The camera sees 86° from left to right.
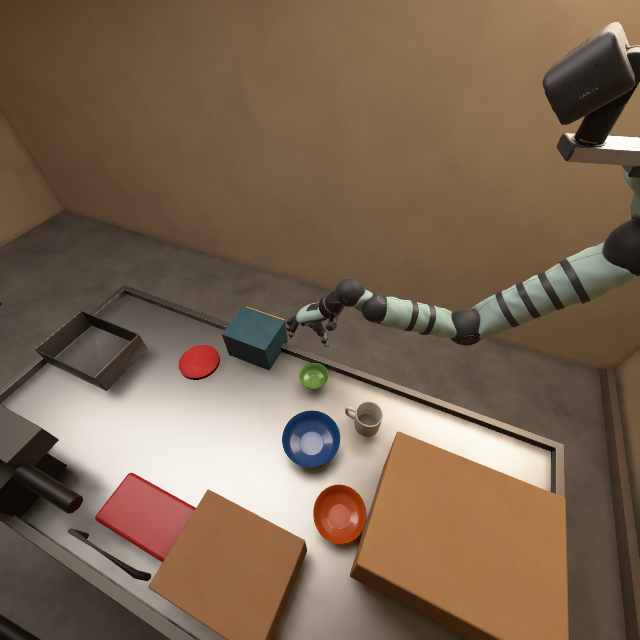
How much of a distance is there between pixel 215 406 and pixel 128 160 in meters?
2.430

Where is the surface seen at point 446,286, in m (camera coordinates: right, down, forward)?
(0.838, -0.222, 2.267)

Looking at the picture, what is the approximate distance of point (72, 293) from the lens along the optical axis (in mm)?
2764

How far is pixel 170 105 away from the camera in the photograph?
2.169 metres

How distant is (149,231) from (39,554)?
8.335ft

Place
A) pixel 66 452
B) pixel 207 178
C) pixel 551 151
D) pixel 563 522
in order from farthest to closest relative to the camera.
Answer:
pixel 207 178, pixel 551 151, pixel 66 452, pixel 563 522

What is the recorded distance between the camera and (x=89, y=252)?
311.4 centimetres

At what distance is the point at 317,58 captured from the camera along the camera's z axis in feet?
5.404

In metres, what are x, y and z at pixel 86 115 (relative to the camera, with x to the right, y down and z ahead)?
(-1.723, -1.509, 2.525)

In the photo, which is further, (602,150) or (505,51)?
(505,51)

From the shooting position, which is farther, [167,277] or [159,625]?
[167,277]

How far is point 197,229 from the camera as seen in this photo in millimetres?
2915

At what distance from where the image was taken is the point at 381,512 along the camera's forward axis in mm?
733

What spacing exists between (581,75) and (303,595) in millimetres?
1163

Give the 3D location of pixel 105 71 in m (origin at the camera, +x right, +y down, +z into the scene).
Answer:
(-1.374, -1.592, 2.191)

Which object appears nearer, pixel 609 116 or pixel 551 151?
pixel 609 116

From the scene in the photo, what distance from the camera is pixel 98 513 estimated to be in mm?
890

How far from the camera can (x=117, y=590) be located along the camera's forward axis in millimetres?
832

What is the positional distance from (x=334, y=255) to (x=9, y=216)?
10.168 feet

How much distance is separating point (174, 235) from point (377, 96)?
2.185 metres

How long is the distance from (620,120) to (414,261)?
112.4 cm

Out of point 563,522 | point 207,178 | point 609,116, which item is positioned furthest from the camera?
point 207,178

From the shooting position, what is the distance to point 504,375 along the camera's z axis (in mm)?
2225
